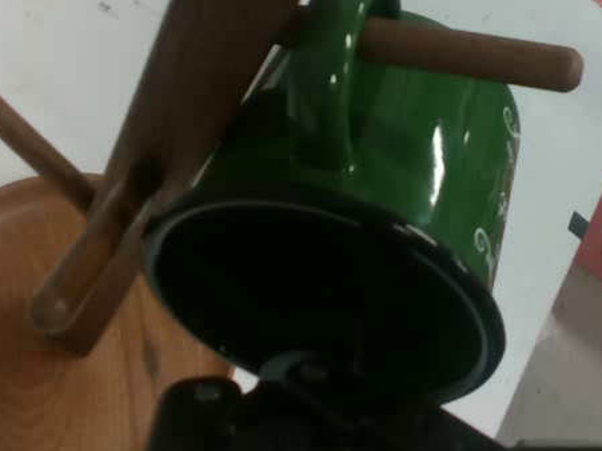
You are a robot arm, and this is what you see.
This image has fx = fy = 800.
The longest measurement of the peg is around 1.8 in.
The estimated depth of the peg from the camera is 6.5 in.
